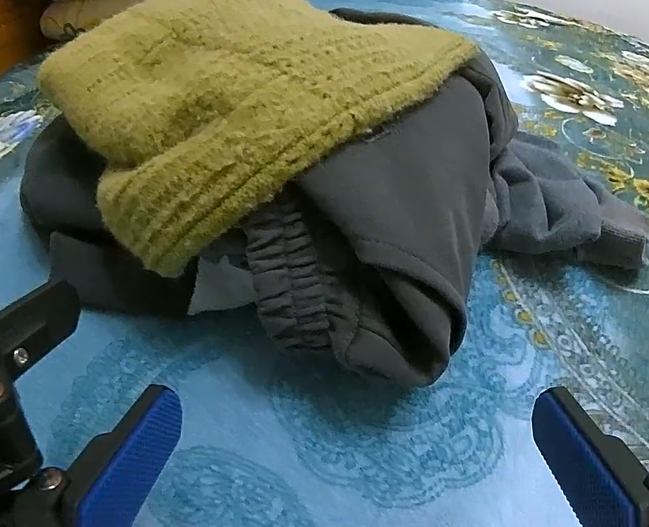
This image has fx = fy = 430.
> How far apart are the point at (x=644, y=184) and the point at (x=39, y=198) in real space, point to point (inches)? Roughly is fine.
20 inches
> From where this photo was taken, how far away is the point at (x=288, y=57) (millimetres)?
187 millimetres
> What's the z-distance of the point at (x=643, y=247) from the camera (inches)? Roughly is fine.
8 inches
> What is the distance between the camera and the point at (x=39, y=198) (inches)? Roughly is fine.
9 inches
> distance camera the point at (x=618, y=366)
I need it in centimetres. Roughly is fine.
19 centimetres
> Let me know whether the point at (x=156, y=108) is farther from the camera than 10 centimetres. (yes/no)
yes
